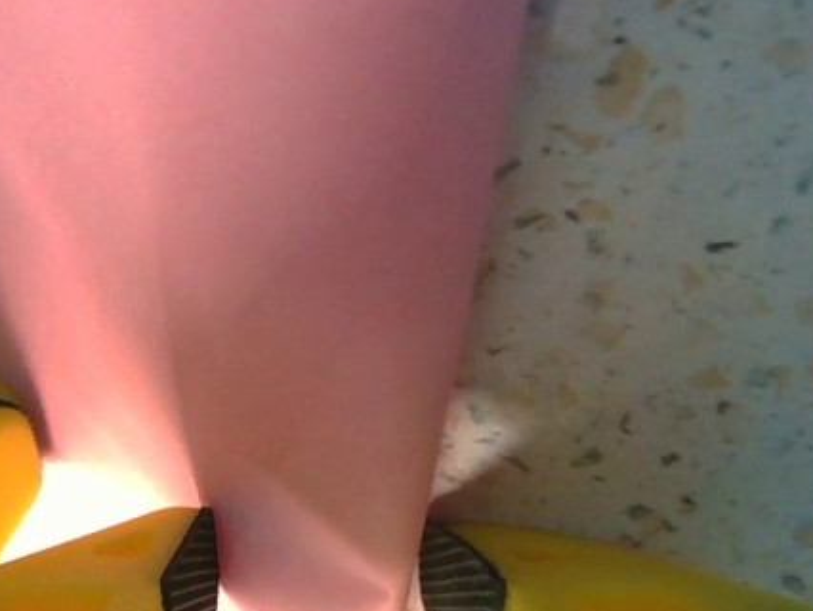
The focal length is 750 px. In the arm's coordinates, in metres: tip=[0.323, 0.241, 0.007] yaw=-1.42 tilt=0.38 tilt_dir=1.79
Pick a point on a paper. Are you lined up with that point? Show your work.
Paper: at (149, 125)
Spot straight below the gripper: (336, 537)
Error right in the picture: about -0.020 m
Error up in the picture: about 0.052 m
Picture right, in the arm's axes = (cos(yaw), sin(yaw)) = (cos(-1.42), sin(-1.42)) = (0.150, -0.989)
Picture up, in the arm's axes = (-sin(yaw), cos(yaw)) = (0.989, 0.150)
Move = error right * picture right + error up * picture up = -0.020 * (0.150, -0.989) + 0.052 * (0.989, 0.150) = (0.048, 0.028) m
Target = tip + move = (0.323, 0.241) + (0.048, 0.028) = (0.371, 0.269) m
Length of the move = sqrt(0.048^2 + 0.028^2) = 0.056 m
Lined up (within 0.02 m)? 0.056 >= 0.02, so no
